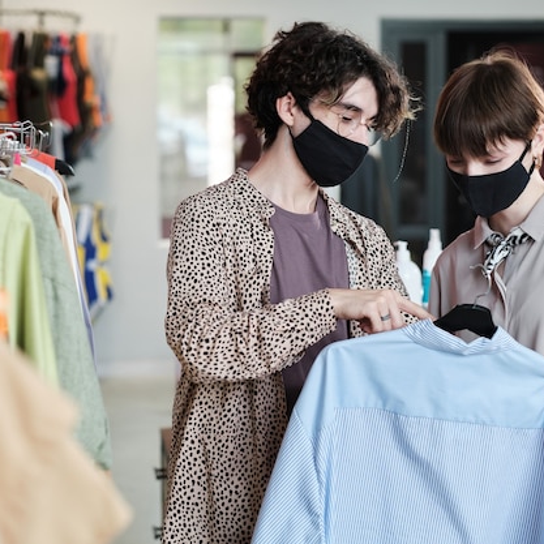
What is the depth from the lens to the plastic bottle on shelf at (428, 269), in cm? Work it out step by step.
Edges: (440, 230), (422, 301)
True span across the line of sight ≈ 21.4 cm
Span in the image = √((440 − 422)² + (301 − 230)²) = 73 px
Focal length ≈ 1080 px
Depth = focal length × true span / span in the image = 1080 × 21.4 / 73 = 316.6 cm
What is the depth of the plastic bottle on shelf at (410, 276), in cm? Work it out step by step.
Edges: (395, 243), (422, 303)
True span across the line of sight ≈ 19.5 cm
Span in the image = √((422 − 395)² + (303 − 243)²) = 66 px
Depth = focal length × true span / span in the image = 1080 × 19.5 / 66 = 319.1 cm
